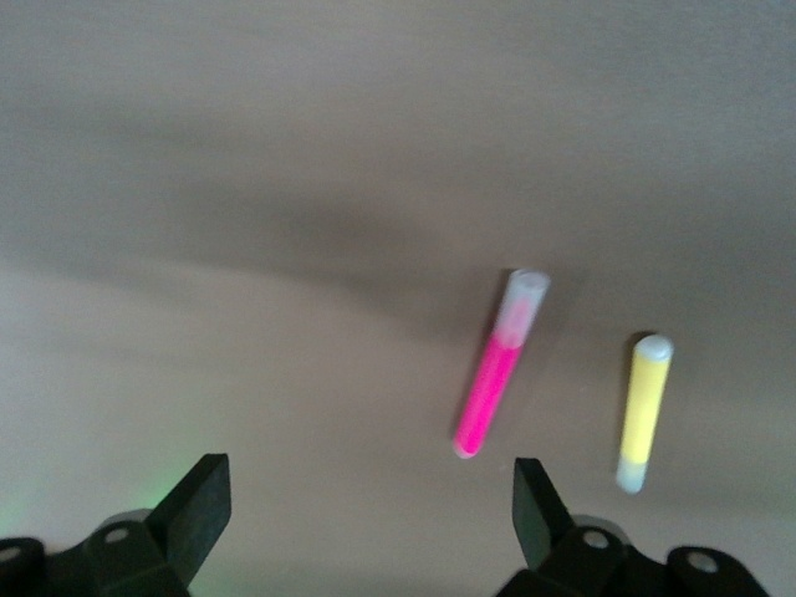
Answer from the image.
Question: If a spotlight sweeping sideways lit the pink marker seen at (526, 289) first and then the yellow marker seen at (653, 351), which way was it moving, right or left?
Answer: right

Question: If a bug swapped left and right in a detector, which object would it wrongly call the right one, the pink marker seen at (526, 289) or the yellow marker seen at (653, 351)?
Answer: the pink marker

